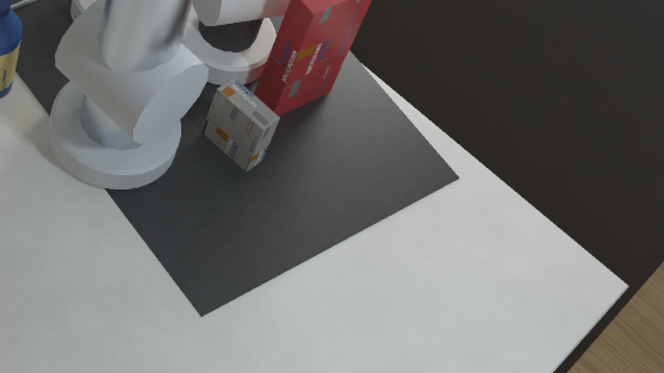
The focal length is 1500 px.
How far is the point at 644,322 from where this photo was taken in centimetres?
266.1

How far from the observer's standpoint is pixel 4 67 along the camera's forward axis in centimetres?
160.7

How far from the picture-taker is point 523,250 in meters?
1.741

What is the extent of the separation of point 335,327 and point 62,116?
37.3 cm

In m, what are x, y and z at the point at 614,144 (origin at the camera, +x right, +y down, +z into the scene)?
(0.401, -0.059, 2.145)

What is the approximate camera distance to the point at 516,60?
217.4 cm

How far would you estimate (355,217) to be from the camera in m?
1.697

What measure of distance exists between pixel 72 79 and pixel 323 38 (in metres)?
0.286

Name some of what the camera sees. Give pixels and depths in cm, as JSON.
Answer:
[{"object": "box", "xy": [314, 39], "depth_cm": 164.6}]

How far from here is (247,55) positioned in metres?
1.743

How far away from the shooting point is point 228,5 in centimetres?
164.3

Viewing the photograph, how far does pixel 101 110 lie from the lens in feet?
5.091

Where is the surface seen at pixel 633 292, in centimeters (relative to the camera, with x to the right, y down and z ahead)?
(45.5, 16.0, 228.1)
